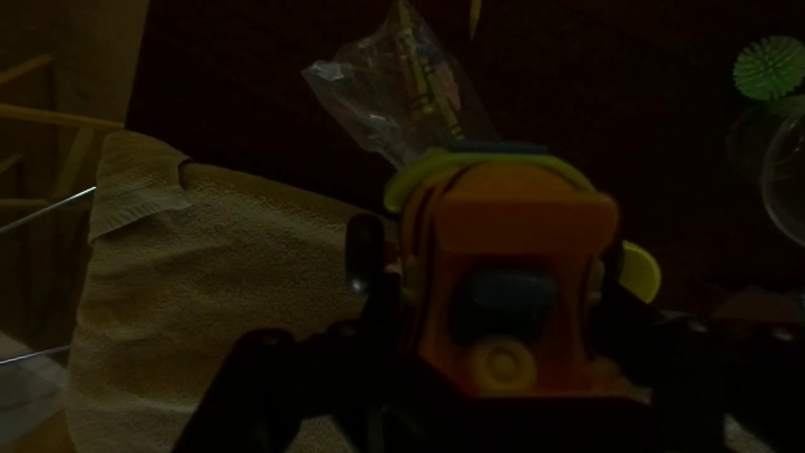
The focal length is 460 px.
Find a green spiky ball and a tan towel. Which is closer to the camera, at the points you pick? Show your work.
Green spiky ball: at (769, 67), depth ≈ 29.3 cm
Tan towel: at (202, 283), depth ≈ 48.2 cm
Comparison: 29.3 < 48.2
Closer to the camera: green spiky ball
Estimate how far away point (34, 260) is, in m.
1.560
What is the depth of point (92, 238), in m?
0.492
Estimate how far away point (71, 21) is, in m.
1.251
